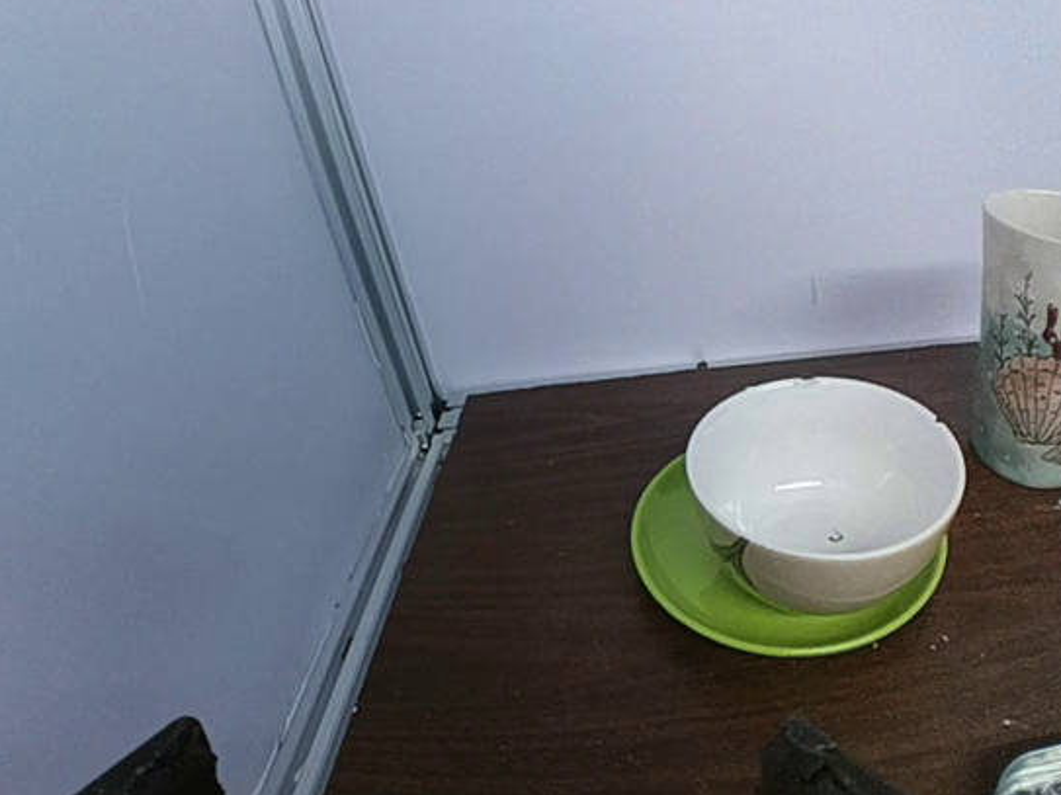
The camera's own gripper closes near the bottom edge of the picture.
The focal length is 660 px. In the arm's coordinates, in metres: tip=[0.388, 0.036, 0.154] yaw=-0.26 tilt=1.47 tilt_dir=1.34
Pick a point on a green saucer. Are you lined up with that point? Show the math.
Green saucer: at (673, 547)
Where the gripper would land, going straight down: below the image
Gap right in the image ≈ 0.059 m
Gap up in the image ≈ 0.173 m
Image right, in the arm's axes = (cos(yaw), sin(yaw)) = (cos(-0.26), sin(-0.26)) = (0.966, -0.257)
Image up, in the arm's axes = (-sin(yaw), cos(yaw)) = (0.257, 0.966)
Move = gap right × image right + gap up × image up = 0.059 × (0.966, -0.257) + 0.173 × (0.257, 0.966) = (0.101, 0.152) m
New position = tip + move = (0.388, 0.036) + (0.101, 0.152) = (0.489, 0.188) m
Distance to move = √(0.101² + 0.152²) = 0.182 m
Lined up (within 0.02 m)? 0.182 ≥ 0.02, so no
